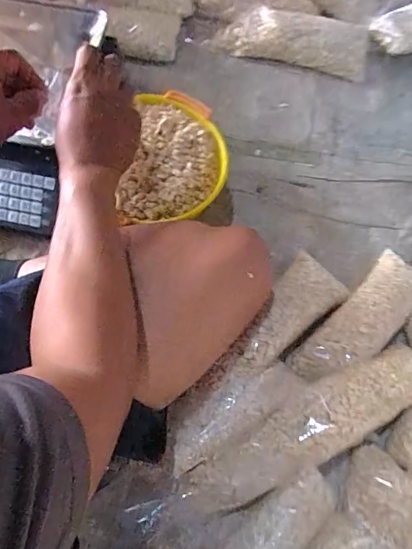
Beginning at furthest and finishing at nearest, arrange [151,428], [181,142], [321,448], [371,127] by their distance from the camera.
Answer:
[371,127]
[181,142]
[151,428]
[321,448]

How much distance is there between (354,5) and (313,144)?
0.881 ft

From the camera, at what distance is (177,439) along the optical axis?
474 mm

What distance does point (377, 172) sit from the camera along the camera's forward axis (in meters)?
0.669

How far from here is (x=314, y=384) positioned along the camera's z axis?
1.580ft

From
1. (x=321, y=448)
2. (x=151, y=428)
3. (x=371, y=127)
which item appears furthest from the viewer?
(x=371, y=127)

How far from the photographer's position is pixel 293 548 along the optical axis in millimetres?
417

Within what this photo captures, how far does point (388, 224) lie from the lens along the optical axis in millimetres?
634

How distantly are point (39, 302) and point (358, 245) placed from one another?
0.473 meters

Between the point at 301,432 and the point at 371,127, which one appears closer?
the point at 301,432

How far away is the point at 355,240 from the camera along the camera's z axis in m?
0.623

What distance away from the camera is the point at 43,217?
22.28 inches

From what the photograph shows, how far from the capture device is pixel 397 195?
2.150 feet

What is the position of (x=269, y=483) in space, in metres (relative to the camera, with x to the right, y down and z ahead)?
(0.077, 0.254, 0.452)

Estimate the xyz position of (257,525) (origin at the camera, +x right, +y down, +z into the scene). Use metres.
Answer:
(0.060, 0.293, 0.429)

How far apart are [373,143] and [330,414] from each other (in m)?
0.467

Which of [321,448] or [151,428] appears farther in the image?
[151,428]

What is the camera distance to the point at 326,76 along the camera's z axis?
72.8 cm

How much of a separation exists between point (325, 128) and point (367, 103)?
0.090 meters

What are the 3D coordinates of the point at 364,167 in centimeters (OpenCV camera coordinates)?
(25.7, -16.9, 67.3)

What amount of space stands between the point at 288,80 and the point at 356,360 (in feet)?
1.629

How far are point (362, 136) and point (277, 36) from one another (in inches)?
8.68

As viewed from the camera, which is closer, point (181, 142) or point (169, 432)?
point (169, 432)
